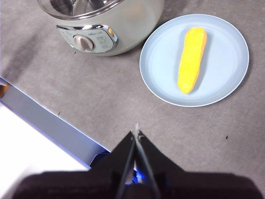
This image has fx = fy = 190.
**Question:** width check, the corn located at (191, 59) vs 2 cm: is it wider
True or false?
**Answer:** true

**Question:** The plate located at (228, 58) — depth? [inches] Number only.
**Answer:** 14.1

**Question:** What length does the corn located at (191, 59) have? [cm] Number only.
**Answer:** 13.1

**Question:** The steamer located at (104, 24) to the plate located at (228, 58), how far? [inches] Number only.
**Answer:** 9.5

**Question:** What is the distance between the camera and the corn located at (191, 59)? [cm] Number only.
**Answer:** 34.3

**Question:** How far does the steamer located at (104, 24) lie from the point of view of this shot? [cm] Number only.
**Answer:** 32.8

